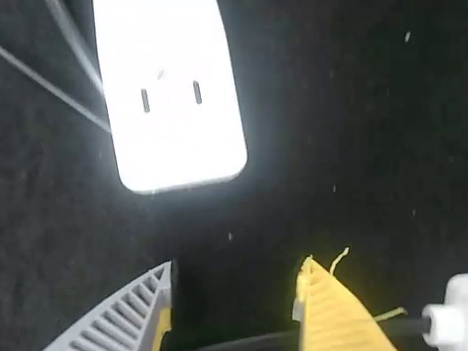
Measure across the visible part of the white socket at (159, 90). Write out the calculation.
Physical span ≈ 3.0 cm
Edges: (105, 100), (233, 77)
Apparent span = √((233 - 105)² + (100 - 77)²) = 130 px
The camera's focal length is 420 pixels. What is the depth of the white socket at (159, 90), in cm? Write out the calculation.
Distance from the camera = focal length × physical span / apparent span = 420 × 3.0 / 130 = 9.7 cm
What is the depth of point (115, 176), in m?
0.12
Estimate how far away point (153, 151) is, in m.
0.10
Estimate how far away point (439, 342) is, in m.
0.12
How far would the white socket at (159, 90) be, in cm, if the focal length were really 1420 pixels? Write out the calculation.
Distance from the camera = focal length × physical span / apparent span = 1420 × 3.0 / 130 = 32.8 cm
